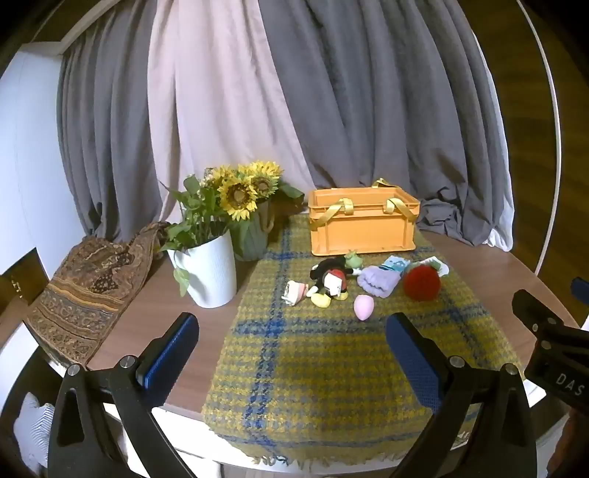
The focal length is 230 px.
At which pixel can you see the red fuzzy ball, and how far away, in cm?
(422, 283), 37.9 cm

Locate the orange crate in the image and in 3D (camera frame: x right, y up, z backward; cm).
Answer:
(363, 224), at (17.8, 6.1, -54.6)

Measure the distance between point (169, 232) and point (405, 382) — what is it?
43.3cm

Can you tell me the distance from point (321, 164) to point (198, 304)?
0.528 metres

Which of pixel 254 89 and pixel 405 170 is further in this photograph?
pixel 405 170

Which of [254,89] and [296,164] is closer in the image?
[254,89]

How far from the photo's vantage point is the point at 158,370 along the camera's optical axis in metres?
0.062

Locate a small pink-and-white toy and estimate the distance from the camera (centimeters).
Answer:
[295,292], 42.1 centimeters

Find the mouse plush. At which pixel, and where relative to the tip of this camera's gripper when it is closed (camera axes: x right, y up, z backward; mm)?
[331, 281], offset (71, -23, -268)

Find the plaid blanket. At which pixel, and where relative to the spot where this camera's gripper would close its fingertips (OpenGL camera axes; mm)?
[313, 368], offset (32, -139, -167)

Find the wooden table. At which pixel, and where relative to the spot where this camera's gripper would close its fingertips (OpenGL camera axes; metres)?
[122,327], offset (-0.399, -0.150, -0.267)

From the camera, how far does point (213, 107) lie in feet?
1.801

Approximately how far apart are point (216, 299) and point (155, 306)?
180mm

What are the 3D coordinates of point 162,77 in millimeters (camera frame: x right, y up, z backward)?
(-425, 565, -490)

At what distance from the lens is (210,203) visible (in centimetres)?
38.2

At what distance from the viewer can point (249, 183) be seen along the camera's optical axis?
1.531 ft

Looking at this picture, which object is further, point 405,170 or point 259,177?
point 405,170

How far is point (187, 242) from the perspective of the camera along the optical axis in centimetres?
37.9

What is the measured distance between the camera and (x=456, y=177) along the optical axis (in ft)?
1.818

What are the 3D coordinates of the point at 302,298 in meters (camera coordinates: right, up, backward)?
(0.020, -0.094, -0.431)

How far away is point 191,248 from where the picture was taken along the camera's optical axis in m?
0.372

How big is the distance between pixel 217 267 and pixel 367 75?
66.5 centimetres

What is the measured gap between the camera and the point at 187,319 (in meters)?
0.091
